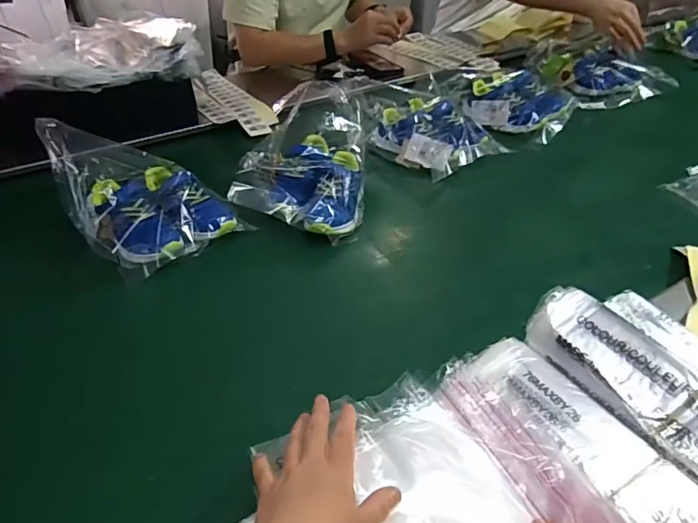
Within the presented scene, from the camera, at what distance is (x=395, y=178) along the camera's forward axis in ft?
2.916

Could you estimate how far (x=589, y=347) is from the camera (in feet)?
1.558

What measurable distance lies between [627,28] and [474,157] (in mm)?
604

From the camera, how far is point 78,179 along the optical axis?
0.698m

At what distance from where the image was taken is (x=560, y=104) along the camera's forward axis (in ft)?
3.470

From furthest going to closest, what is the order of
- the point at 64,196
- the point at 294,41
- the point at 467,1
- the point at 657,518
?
the point at 467,1 → the point at 294,41 → the point at 64,196 → the point at 657,518

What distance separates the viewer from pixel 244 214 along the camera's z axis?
0.794 meters

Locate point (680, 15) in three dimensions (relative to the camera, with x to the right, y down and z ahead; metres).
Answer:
(0.953, -0.711, 1.479)

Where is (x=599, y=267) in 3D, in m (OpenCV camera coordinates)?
(0.346, 0.008, 0.705)

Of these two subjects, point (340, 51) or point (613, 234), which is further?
point (340, 51)

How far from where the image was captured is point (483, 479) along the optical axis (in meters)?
0.425

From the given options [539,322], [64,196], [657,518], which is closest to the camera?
[657,518]

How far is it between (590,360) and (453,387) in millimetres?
127

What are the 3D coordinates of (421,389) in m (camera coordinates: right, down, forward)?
(0.070, 0.126, 0.489)

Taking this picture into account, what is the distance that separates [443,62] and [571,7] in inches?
12.77

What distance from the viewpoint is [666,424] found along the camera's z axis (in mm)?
418

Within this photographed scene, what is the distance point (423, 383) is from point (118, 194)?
0.490 m

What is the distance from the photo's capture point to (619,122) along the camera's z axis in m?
1.146

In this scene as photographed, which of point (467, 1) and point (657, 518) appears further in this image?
point (467, 1)

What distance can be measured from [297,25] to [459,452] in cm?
115.1

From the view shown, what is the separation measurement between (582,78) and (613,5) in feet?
0.567

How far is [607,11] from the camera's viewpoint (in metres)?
1.190

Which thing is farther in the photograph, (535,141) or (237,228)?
(535,141)
